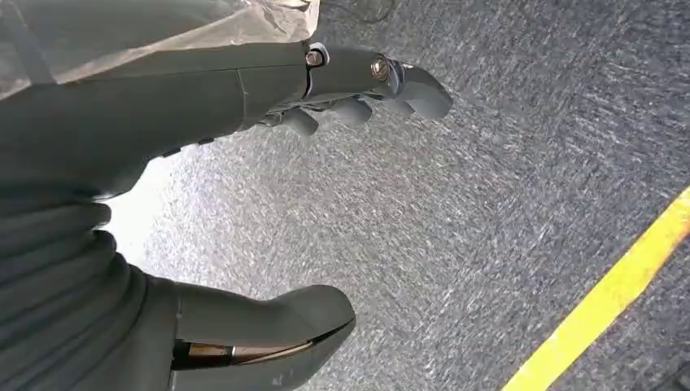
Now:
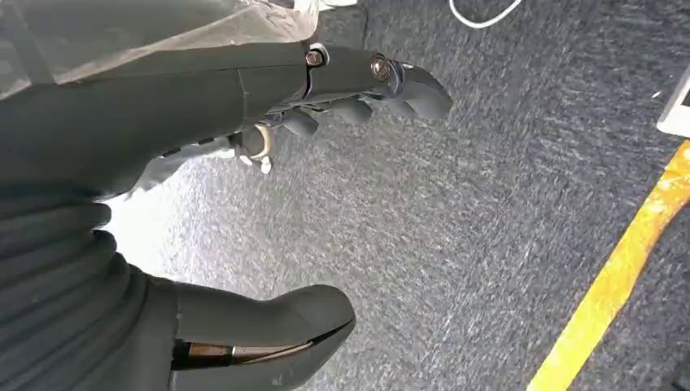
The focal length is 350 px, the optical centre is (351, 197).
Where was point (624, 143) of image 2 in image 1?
[669, 130]
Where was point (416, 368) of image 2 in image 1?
[408, 337]
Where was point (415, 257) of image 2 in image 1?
[422, 226]
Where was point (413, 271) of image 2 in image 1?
[418, 241]
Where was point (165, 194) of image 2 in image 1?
hidden
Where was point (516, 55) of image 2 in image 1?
[563, 22]
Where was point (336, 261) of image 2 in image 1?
[339, 223]
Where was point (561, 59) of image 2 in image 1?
[615, 29]
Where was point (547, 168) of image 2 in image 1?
[578, 148]
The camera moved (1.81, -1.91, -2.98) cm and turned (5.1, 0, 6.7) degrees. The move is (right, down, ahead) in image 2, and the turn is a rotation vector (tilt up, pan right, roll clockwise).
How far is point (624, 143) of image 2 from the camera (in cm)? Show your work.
Match in image 1: (669, 130)
Lens distortion: small
Without the rotation = (669, 130) rotated by (-5.1, 0, -6.7) degrees = (655, 126)
Disparity in x = 655 - 624 = 31 px
Pixels from centre = 655 - 351 = 304 px
Depth = (focal length × move right - pixels from centre × move ahead) / disparity = (350 × 1.81 - 304 × (-2.98)) / 31 = (633.5 - (-905.92)) / 31 = 1539.42 / 31 = 49.7 cm
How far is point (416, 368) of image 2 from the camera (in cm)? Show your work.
Match in image 1: (408, 337)
Lens distortion: small
Without the rotation = (408, 337) rotated by (-5.1, 0, -6.7) degrees = (429, 366)
Disparity in x = 429 - 416 = 13 px
Pixels from centre = 429 - 351 = 78 px
Depth = (focal length × move right - pixels from centre × move ahead) / disparity = (350 × 1.81 - 78 × (-2.98)) / 13 = (633.5 - (-232.44)) / 13 = 865.94 / 13 = 66.6 cm
